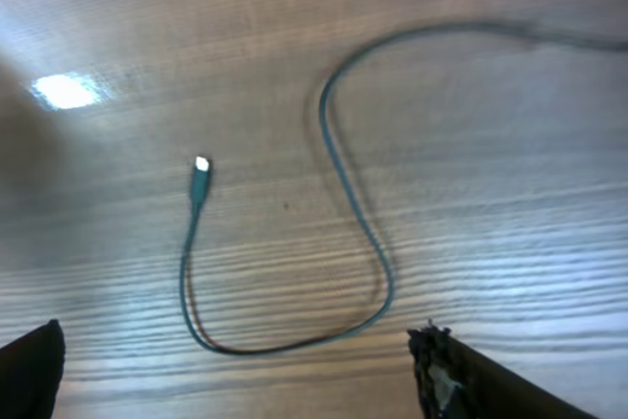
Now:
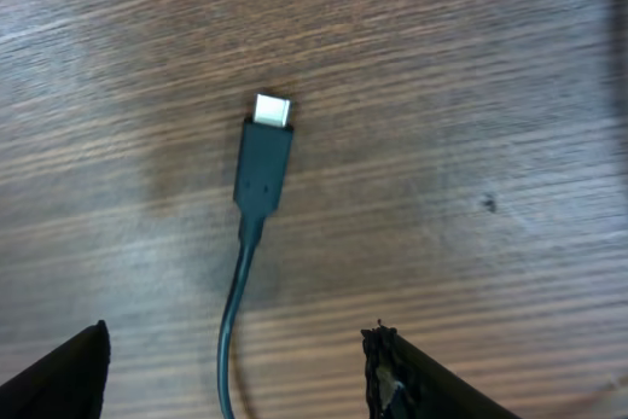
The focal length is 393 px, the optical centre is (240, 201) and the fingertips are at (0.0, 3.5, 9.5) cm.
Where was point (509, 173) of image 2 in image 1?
[290, 193]
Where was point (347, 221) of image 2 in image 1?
[234, 210]
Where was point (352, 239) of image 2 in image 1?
[236, 217]
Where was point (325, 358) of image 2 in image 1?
[230, 279]
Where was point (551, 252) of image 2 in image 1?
[316, 228]
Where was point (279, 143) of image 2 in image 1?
[205, 176]
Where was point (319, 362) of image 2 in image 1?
[227, 282]
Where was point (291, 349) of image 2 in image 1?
[214, 273]
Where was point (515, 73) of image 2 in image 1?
[283, 157]
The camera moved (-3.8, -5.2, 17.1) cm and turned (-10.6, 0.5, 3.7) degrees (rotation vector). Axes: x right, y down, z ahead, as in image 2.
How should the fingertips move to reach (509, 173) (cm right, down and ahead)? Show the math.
Match in image 1: (290, 193)
Lens distortion: small
Corrected for the turn = (290, 193) rotated by (10.6, -0.5, -3.7) degrees = (285, 116)
Disparity in x = 285 − 509 = -224 px
Pixels from centre = 285 − 240 = 45 px
Depth = (focal length × move right − pixels from centre × move ahead) ÷ disparity = (393 × (-3.8) − 45 × 17.1) ÷ (-224) = (-1493.4 − 769.5) ÷ (-224) = -2262.9 ÷ (-224) = 10.1 cm
Right of the camera = (x − centre x) × depth ÷ focal length = (509 − 240) × 10.1 ÷ 393 = 6.9 cm
Down from the camera = (y − centre y) × depth ÷ focal length = (173 − 201) × 10.1 ÷ 393 = -0.7 cm
From the fingertips = (right, down, depth) − fingertips = (6.9, -0.7, 10.1) − (0.0, 3.5, 9.5) = (6.9, -4.2, 0.6) cm
Is that point where the fingertips would close? no
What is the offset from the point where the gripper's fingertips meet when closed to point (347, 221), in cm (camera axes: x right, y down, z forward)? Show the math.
Match in image 1: (234, 210)
Lens distortion: small
Corrected for the turn = (234, 210) rotated by (10.6, -0.5, -3.7) degrees = (229, 137)
Disparity in x = 229 − 347 = -118 px
Pixels from centre = 229 − 240 = -11 px
Depth = (focal length × move right − pixels from centre × move ahead) ÷ disparity = (393 × (-3.8) − (-11) × 17.1) ÷ (-118) = (-1493.4 − (-188.1)) ÷ (-118) = -1305.3 ÷ (-118) = 11.1 cm
Right of the camera = (x − centre x) × depth ÷ focal length = (347 − 240) × 11.1 ÷ 393 = 3.0 cm
Down from the camera = (y − centre y) × depth ÷ focal length = (221 − 201) × 11.1 ÷ 393 = 0.6 cm
From the fingertips = (right, down, depth) − fingertips = (3.0, 0.6, 11.1) − (0.0, 3.5, 9.5) = (3.0, -2.9, 1.6) cm
Is that point where the fingertips would close? no
